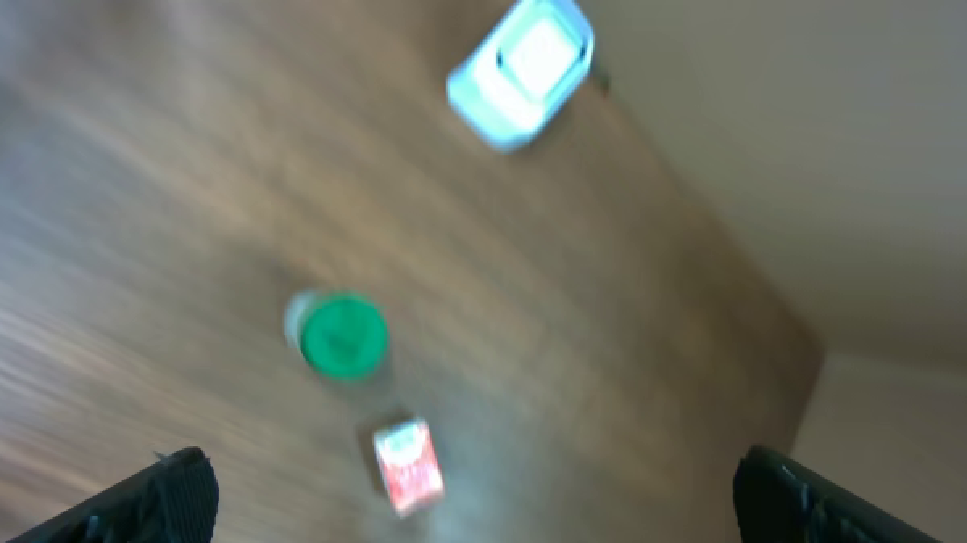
**If horizontal pixel positions are counted from the image's left edge, is the red wrapper's value larger or smaller than the gripper's?**
smaller

**Suppose a hand presses on the camera-view left side of the red wrapper and shoves it sideways; will the red wrapper go away from the gripper or toward the gripper?**
toward the gripper

